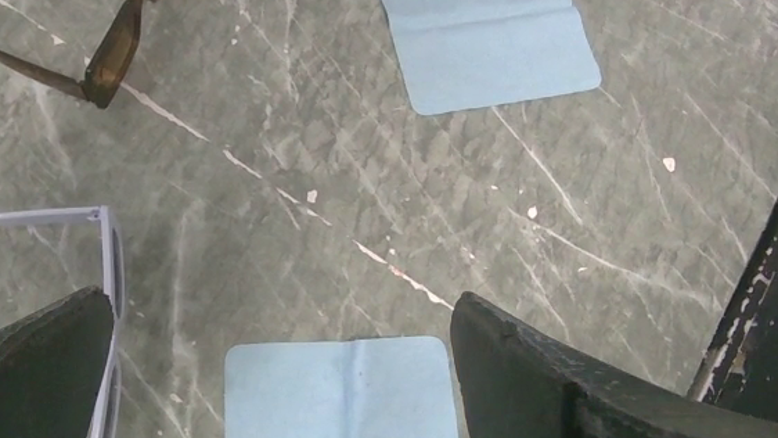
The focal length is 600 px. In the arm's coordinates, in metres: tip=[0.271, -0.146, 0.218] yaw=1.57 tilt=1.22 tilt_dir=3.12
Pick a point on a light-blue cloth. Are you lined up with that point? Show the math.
Light-blue cloth: pixel (486, 21)
Where the gripper would land if lowered straight down: (266, 376)
Error right in the image ~ 0.148 m
Error up in the image ~ 0.246 m
Image right, in the arm's axes = (cos(yaw), sin(yaw)) = (cos(1.57), sin(1.57)) = (0.001, 1.000)
Image up, in the arm's axes = (-sin(yaw), cos(yaw)) = (-1.000, 0.001)
Move = error right * image right + error up * image up = 0.148 * (0.001, 1.000) + 0.246 * (-1.000, 0.001) = (-0.246, 0.148) m
Goal = tip + move = (0.271, -0.146) + (-0.246, 0.148) = (0.025, 0.002) m
Distance to move = sqrt((-0.246)**2 + 0.148**2) = 0.287 m
Lined up (within 0.02 m)? 0.287 >= 0.02, so no
